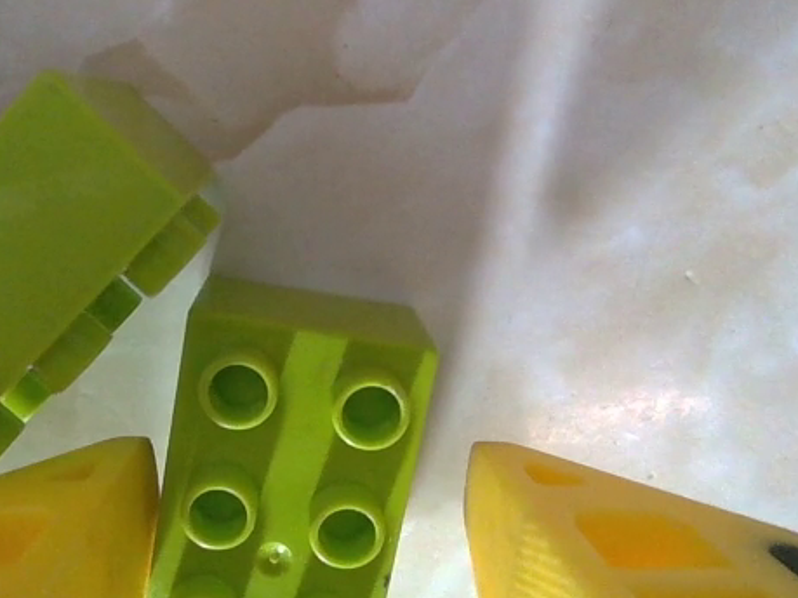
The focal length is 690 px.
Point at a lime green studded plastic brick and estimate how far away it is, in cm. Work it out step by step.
Position in the image: (305, 388)
Edges: (169, 454), (408, 491)
Apparent size = sqrt((408 - 169)^2 + (491 - 454)^2) = 242 px
Actual size ≈ 3.2 cm
Distance from the camera = focal length * actual size / apparent size = 690 * 3.2 / 242 = 9.1 cm
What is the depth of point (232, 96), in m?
0.098
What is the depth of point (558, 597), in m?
0.063
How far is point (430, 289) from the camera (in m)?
0.103
